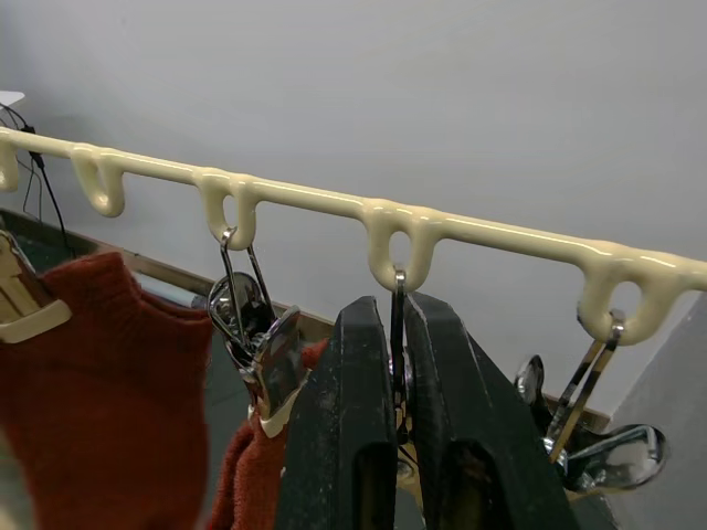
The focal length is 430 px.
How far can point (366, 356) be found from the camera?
0.240 feet

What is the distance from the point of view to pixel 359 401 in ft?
0.213

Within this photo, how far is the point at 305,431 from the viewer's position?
6.3 cm

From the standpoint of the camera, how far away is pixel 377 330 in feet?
0.261

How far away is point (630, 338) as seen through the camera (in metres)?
0.092

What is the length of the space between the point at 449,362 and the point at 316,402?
0.023 metres

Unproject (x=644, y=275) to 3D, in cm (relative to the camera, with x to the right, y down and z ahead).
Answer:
(6.2, 0.3, 9.0)

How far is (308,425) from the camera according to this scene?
0.210 ft

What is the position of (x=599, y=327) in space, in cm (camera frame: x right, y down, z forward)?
(5.4, 1.4, 9.3)

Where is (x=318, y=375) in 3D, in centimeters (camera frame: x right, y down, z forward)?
(-0.6, 1.9, 7.3)

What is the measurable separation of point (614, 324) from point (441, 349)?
4.5 centimetres

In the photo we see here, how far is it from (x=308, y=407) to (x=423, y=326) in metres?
0.027

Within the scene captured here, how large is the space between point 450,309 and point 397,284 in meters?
0.019

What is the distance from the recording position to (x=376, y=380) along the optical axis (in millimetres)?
69

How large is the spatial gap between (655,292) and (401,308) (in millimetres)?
53

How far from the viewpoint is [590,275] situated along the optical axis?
0.310 ft

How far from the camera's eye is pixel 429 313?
0.085m
